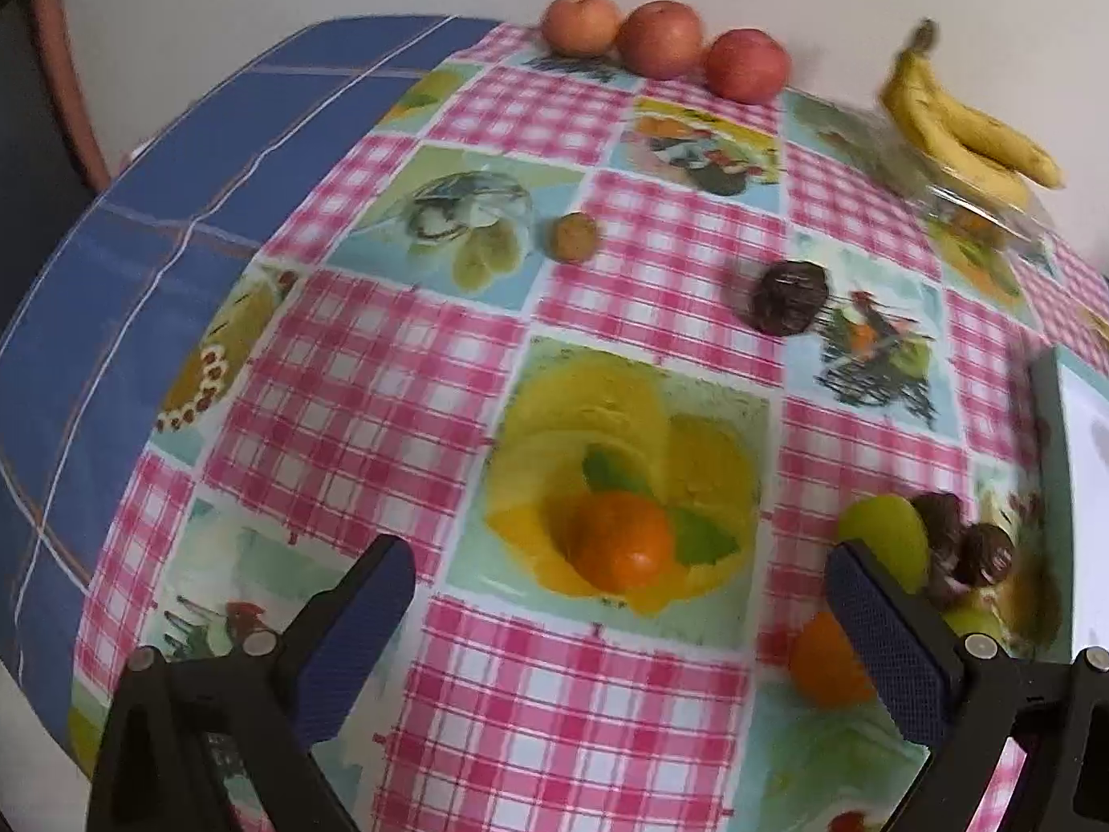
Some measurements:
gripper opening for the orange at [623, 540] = 3.5 centimetres
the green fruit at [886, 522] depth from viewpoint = 16.3 centimetres
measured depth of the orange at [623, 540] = 15.2 centimetres
